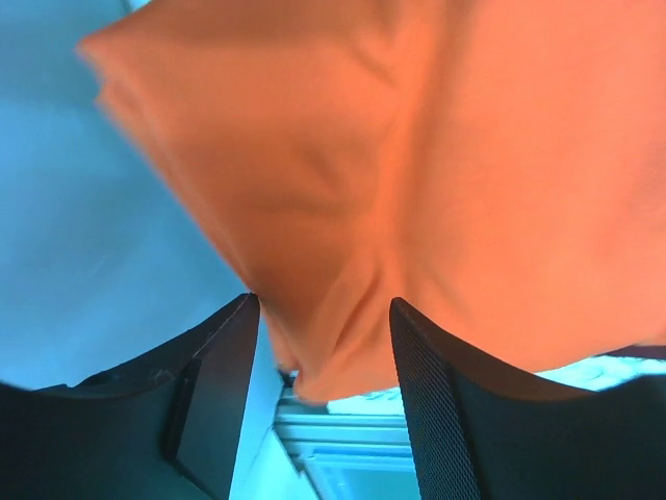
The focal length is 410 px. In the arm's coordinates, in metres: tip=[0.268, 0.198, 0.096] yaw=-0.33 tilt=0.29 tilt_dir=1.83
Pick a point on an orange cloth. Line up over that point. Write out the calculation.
Orange cloth: pixel (452, 156)
Spot straight below the gripper: (324, 290)
Error right in the image: about 0.042 m
Error up in the image: about 0.042 m
Image right, in the arm's axes = (cos(yaw), sin(yaw)) = (cos(-0.33), sin(-0.33)) = (0.946, -0.324)
Image up, in the arm's axes = (-sin(yaw), cos(yaw)) = (0.324, 0.946)
Move = error right * image right + error up * image up = 0.042 * (0.946, -0.324) + 0.042 * (0.324, 0.946) = (0.053, 0.026) m
Target = tip + move = (0.268, 0.198) + (0.053, 0.026) = (0.321, 0.224) m
Length of the move = sqrt(0.053^2 + 0.026^2) = 0.059 m
Lined up before the move (within 0.02 m)? 0.059 >= 0.02, so no
